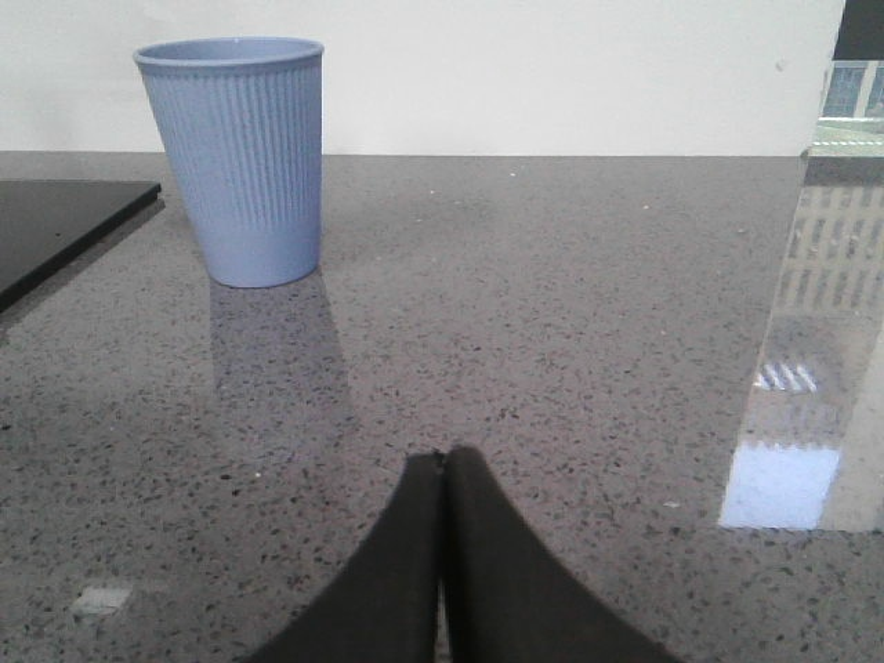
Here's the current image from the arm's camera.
Query: How would you describe where the light blue ribbed cup near (235, 100) is, relative to the fingers, on all three gripper axes?
Result: Left 8.4 centimeters, up 5.6 centimeters, forward 19.3 centimeters
